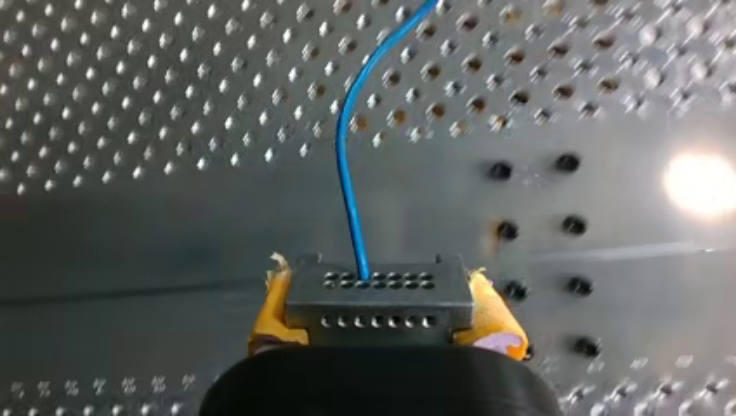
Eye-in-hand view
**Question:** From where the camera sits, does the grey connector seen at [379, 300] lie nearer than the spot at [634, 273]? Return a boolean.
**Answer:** True

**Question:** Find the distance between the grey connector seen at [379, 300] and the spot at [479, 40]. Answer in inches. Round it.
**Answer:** Just about 7 in.

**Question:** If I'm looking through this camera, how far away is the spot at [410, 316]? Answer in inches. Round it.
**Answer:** 4 in.

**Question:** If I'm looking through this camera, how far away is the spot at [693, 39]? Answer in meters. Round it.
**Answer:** The spot at [693, 39] sits about 0.23 m away.

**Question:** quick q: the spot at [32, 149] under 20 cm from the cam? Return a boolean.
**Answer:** False

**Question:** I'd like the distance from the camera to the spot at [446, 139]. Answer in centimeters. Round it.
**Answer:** The depth is 26 cm.

